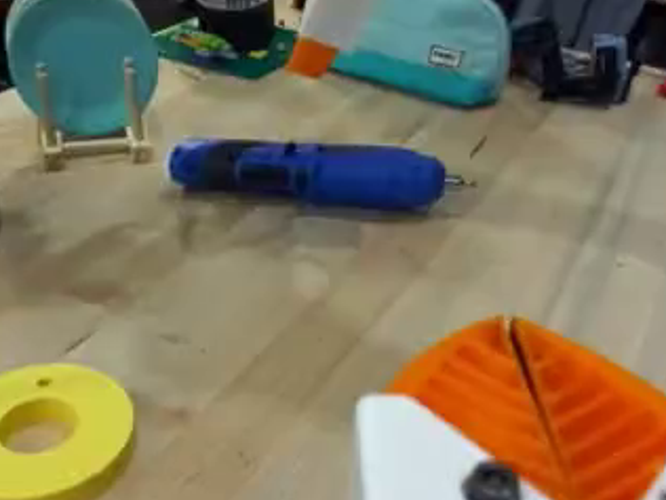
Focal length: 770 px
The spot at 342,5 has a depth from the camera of 42.0 cm.
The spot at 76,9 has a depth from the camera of 60.7 cm.
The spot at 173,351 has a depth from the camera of 43.2 cm.
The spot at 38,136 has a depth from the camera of 65.2 cm.
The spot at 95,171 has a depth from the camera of 60.7 cm.
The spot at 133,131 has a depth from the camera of 62.7 cm.
